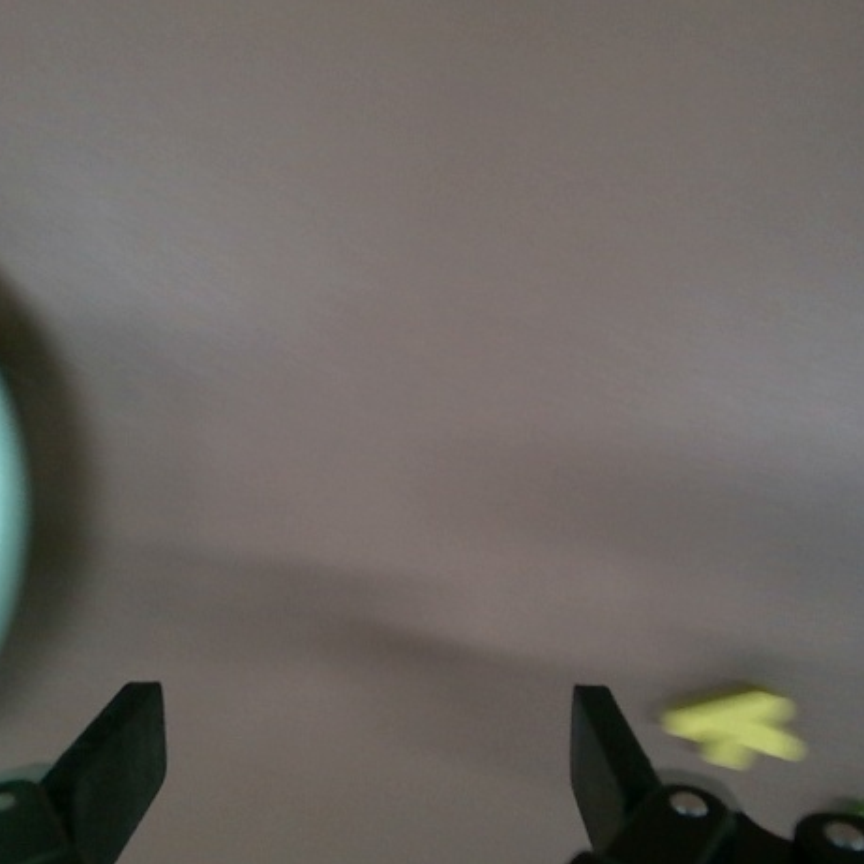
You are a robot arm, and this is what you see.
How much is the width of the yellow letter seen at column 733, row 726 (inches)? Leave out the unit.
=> 1.0
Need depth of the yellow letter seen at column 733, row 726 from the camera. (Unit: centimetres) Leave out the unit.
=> 22.3
